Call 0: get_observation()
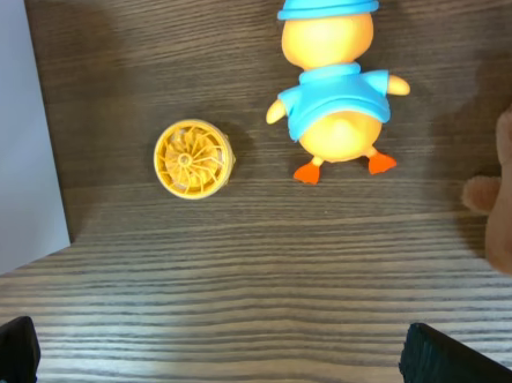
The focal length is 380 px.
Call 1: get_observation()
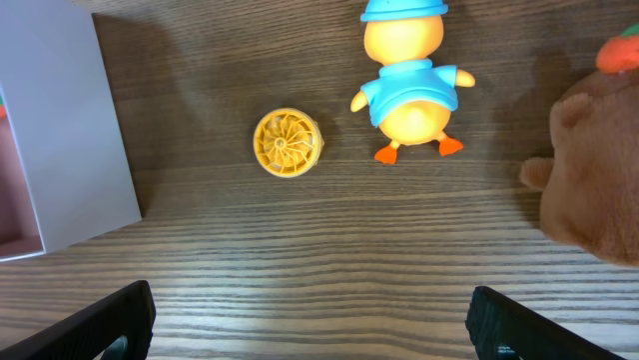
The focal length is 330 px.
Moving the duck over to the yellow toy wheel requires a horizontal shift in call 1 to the left.
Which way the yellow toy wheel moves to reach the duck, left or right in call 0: right.
